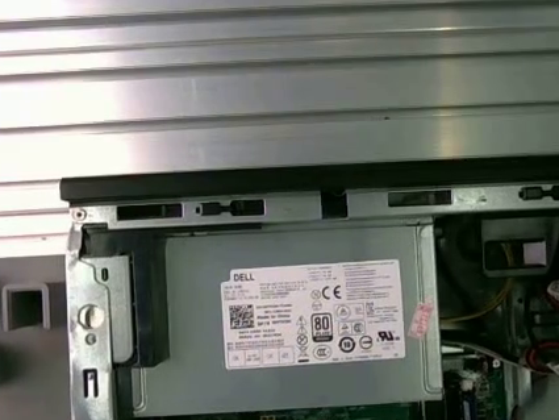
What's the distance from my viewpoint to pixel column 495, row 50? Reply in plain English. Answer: The distance from the camera to pixel column 495, row 50 is 40.3cm.
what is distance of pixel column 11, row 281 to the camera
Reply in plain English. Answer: In this image, the depth of pixel column 11, row 281 is roughly 36.6cm.
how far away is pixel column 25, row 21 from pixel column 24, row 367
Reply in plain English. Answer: In the real scene, pixel column 24, row 367 and pixel column 25, row 21 are separated by 25.4cm, point to point.
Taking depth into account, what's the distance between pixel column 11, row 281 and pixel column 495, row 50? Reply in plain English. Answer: Taking depth into account, pixel column 11, row 281 and pixel column 495, row 50 are 39.5cm apart.
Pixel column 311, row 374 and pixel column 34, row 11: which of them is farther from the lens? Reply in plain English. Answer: Of pixel column 311, row 374 and pixel column 34, row 11, the one with the larger depth is pixel column 34, row 11.
